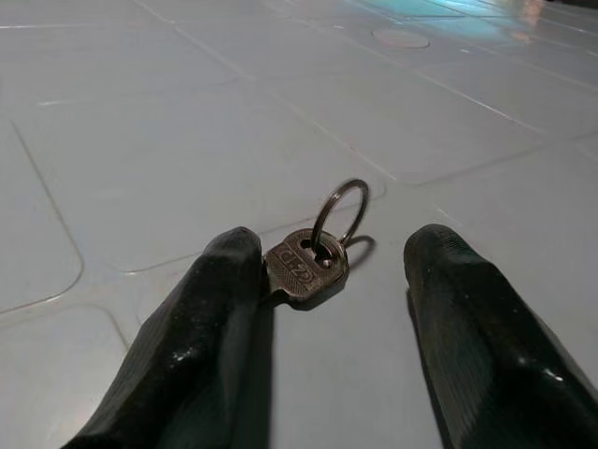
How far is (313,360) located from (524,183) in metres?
0.129

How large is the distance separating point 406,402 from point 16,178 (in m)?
0.142

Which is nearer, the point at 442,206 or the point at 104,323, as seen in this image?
the point at 104,323

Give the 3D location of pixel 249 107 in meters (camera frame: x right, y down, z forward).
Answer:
(-0.024, -0.057, 0.187)

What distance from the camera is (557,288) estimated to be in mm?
117

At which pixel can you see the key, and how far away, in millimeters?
(301, 269), 106 millimeters

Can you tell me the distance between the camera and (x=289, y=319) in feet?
0.324

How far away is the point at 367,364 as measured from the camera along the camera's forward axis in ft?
0.300

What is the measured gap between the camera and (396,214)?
13.6 cm

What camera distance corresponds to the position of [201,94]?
0.191 m

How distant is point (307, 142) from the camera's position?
0.551 ft

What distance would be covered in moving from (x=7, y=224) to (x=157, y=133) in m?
0.066

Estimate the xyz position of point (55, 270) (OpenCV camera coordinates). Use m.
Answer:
(-0.067, 0.013, 0.104)

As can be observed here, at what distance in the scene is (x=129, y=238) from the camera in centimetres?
11.5

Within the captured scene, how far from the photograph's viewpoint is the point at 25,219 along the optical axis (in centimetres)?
11.6

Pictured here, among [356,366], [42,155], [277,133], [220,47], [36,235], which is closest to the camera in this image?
[356,366]

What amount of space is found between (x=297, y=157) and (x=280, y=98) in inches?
2.20
